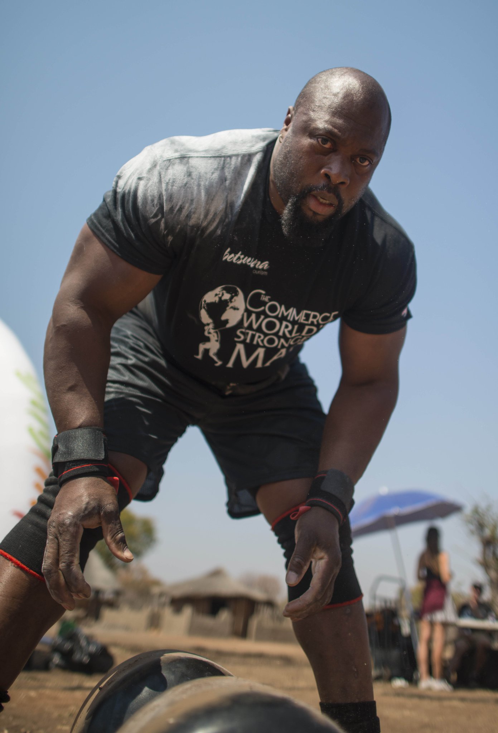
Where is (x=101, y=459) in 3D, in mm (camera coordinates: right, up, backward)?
(-440, -276, -1824)

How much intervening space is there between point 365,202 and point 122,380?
3.86 ft

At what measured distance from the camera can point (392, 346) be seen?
2.47 m

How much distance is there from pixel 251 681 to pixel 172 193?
1534mm

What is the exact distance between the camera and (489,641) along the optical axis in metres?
6.82

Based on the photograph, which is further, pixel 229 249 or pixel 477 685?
pixel 477 685

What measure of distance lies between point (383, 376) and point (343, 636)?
0.99 metres

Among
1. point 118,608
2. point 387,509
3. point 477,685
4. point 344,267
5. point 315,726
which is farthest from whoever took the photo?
point 118,608

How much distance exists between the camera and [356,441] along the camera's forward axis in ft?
7.45

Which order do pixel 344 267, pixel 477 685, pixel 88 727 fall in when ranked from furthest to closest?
1. pixel 477 685
2. pixel 344 267
3. pixel 88 727

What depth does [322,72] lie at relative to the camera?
228cm

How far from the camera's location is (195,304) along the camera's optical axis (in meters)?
2.31

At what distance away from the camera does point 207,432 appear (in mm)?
2705

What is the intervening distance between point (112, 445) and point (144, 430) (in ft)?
0.58

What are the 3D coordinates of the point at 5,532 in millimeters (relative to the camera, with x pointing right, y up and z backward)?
(-1902, -1297, -4766)

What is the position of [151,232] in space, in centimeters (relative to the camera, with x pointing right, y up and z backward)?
(-33, 46, -209)

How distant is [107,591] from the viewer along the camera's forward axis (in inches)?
1047

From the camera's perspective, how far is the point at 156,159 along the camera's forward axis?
219 cm

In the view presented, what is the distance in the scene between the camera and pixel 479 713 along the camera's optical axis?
14.5 feet

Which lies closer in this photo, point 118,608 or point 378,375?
point 378,375

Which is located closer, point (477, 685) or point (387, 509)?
point (477, 685)

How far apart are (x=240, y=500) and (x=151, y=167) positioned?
1401 mm

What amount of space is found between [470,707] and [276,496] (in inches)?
142
